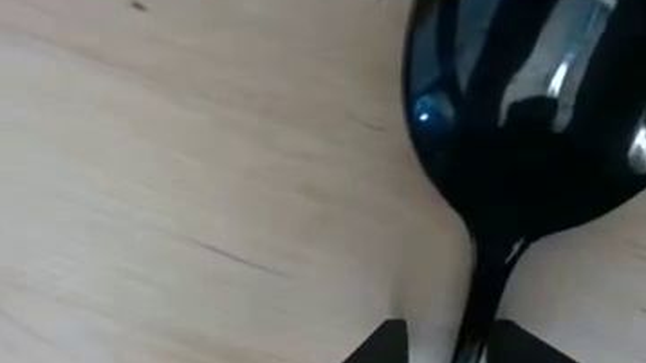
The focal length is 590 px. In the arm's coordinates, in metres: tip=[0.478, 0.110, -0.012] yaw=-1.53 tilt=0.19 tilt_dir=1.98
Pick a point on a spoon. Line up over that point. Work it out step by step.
Spoon: at (583, 62)
Where the gripper would land: (457, 342)
Gap right in the image ≈ 0.014 m
Gap up in the image ≈ 0.052 m
Image right, in the arm's axes = (cos(yaw), sin(yaw)) = (cos(-1.53), sin(-1.53)) = (0.041, -0.999)
Image up, in the arm's axes = (-sin(yaw), cos(yaw)) = (0.999, 0.041)
Move = gap right · image right + gap up · image up = 0.014 · (0.041, -0.999) + 0.052 · (0.999, 0.041) = (0.053, -0.012) m
New position = tip + move = (0.478, 0.110) + (0.053, -0.012) = (0.531, 0.098) m
Length of the move = √(0.053² + (-0.012)²) = 0.054 m
Lined up before moving (within 0.02 m)? 0.054 ≥ 0.02, so no
